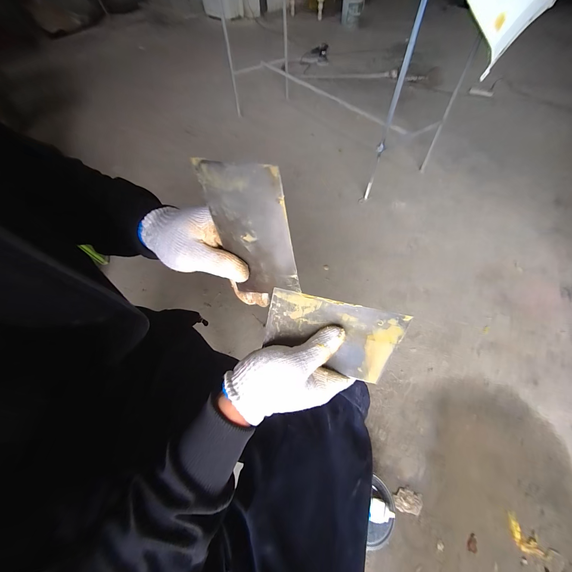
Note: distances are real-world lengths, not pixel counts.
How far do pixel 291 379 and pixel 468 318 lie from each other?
118.6 cm

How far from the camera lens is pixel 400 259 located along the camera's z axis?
1.267 meters

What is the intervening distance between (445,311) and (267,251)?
116.0 cm

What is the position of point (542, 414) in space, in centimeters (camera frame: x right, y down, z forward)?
(92.3, 46.3, 87.9)

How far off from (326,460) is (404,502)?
0.719 m

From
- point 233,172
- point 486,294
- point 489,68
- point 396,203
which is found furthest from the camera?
point 396,203

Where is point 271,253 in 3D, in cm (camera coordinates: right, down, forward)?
(-1.4, -3.1, 23.3)

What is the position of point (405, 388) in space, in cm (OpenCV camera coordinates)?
(46.2, 39.6, 94.1)

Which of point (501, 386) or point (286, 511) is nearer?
point (286, 511)

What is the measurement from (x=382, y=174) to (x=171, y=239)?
1873 mm

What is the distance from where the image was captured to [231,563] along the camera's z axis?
22.2cm

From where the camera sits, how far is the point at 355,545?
250mm

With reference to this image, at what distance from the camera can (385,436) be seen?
0.848 m

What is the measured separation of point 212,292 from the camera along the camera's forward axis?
3.884 ft

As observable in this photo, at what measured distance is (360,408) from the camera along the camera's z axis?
34.5 centimetres

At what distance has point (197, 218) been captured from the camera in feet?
0.757

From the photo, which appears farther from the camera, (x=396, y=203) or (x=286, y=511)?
(x=396, y=203)

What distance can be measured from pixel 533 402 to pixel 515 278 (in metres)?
0.582

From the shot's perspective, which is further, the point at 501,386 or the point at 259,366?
the point at 501,386

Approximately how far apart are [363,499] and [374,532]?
1.680 ft

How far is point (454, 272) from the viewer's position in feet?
3.932

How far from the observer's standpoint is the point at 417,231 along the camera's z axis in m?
1.350

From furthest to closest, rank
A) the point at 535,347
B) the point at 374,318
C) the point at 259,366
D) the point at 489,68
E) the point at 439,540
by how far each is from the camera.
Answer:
the point at 535,347
the point at 489,68
the point at 439,540
the point at 374,318
the point at 259,366
